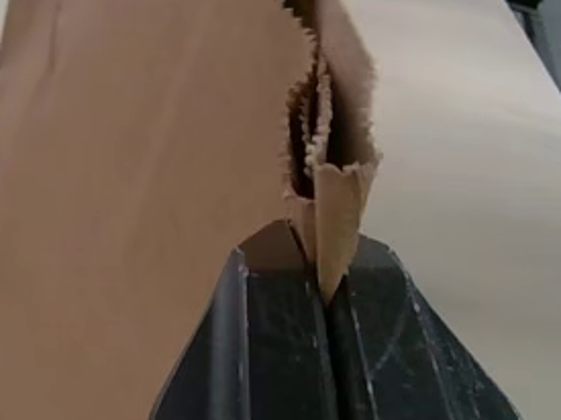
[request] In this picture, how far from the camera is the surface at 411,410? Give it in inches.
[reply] 2.5 in
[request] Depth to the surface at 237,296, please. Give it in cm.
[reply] 7.3 cm
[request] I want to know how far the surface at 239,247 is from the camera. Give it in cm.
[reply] 7.9 cm
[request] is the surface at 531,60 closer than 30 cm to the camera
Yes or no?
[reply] no
